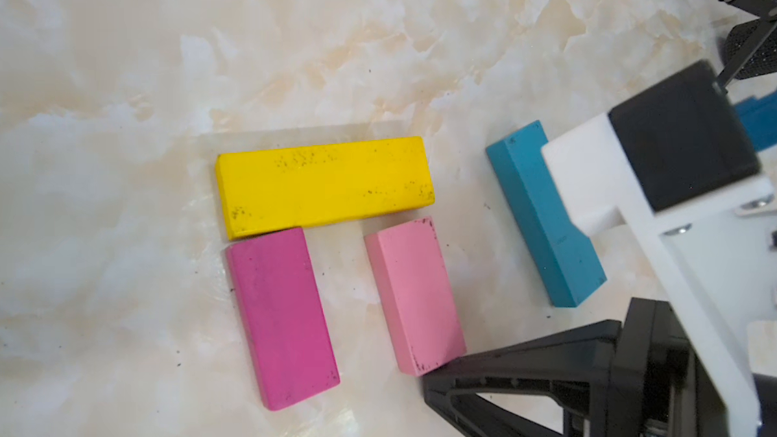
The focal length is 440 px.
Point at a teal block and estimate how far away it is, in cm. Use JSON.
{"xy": [542, 222], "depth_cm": 21.9}
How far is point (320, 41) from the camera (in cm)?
19.7
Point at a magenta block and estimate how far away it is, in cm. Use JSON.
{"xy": [282, 317], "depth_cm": 16.2}
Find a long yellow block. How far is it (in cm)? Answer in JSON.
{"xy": [324, 185], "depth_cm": 17.3}
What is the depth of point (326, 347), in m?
0.17
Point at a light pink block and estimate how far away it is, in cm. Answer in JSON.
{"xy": [414, 294], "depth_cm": 18.5}
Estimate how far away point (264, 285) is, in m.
0.16
